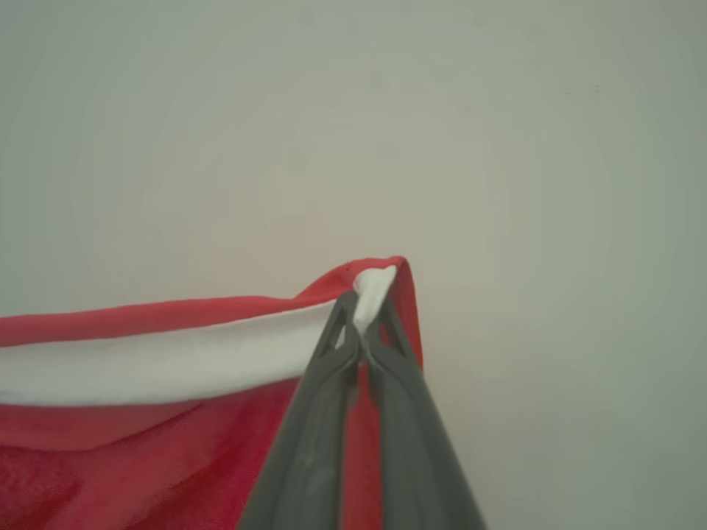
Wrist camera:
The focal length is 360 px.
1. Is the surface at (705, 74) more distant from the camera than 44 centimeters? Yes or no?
no
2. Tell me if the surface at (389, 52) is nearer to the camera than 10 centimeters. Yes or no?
no
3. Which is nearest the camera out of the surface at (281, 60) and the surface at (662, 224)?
the surface at (662, 224)
